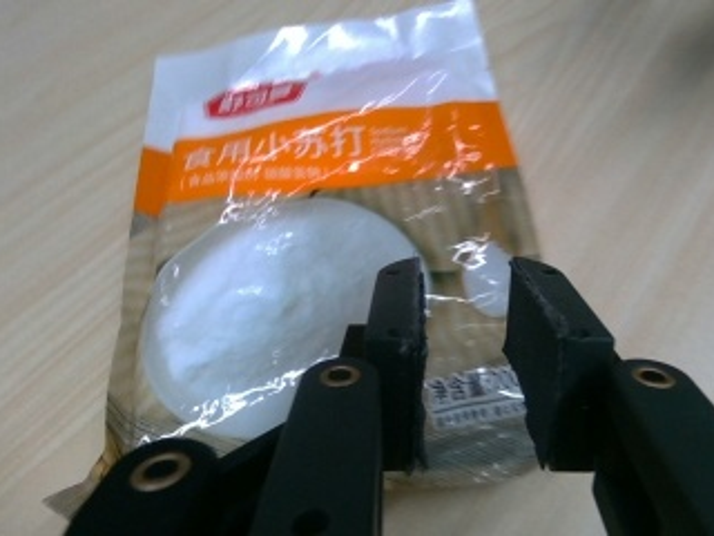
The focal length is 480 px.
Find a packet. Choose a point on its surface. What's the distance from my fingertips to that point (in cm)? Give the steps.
Where the fingertips would meet: at (468, 296), depth ≈ 11.2 cm
Packet: at (331, 157), depth ≈ 18.8 cm
Ahead = object depth - fingertip depth = 18.8 - 11.2 = 7.6 cm
Right of the fingertips ≈ -4.6 cm
Down from the fingertips ≈ -4.9 cm
Straight-line distance = √(ahead² + right² + down²) = √(7.6² + (-4.6)² + (-4.9)²) = 10.1 cm
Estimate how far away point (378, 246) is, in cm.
16.6
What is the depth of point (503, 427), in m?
0.136
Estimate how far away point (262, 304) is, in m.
0.153
